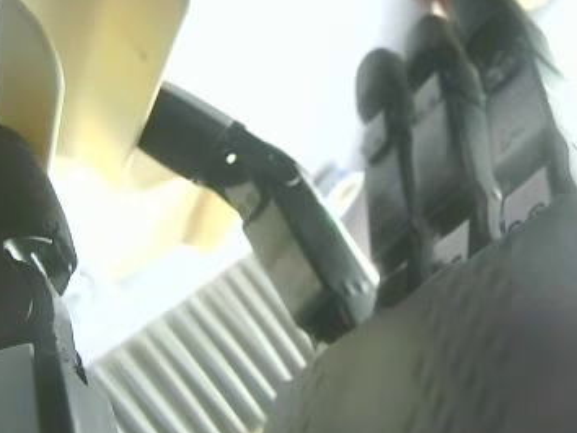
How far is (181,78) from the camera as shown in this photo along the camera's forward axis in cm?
20.8

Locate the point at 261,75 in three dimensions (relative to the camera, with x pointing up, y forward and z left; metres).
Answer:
(0.064, 0.243, 0.012)

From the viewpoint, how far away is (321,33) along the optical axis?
0.255m

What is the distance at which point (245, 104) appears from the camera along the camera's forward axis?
0.824ft

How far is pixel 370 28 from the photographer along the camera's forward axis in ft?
0.940

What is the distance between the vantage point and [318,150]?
34.5cm

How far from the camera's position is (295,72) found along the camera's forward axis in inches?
10.34

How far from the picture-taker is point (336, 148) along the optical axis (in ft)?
1.196

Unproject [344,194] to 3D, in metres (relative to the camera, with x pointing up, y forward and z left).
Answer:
(0.017, 0.402, -0.043)

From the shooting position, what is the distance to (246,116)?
0.259 m

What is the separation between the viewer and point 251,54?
22.7cm
